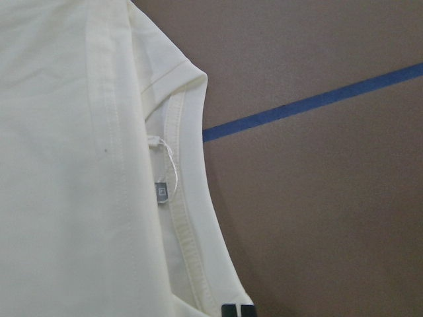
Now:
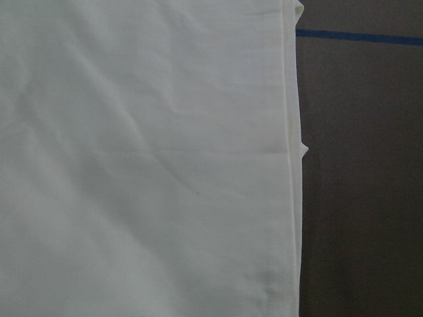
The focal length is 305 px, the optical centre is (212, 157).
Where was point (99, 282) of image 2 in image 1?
out of view
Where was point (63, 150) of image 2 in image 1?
out of view
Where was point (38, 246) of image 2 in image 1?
out of view
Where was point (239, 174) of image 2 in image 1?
out of view
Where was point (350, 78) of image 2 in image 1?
[347, 169]
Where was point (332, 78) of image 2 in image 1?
[323, 178]
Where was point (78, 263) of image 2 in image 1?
out of view
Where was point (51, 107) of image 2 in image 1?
out of view
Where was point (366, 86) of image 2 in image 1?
[374, 172]
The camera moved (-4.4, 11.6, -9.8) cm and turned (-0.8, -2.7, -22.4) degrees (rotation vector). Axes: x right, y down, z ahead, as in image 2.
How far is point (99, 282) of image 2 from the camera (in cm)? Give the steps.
In image 1: out of view, so can't triangulate
Estimated depth: about 21.9 cm
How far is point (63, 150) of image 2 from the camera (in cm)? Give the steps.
In image 1: out of view, so can't triangulate
Estimated depth: about 26.3 cm
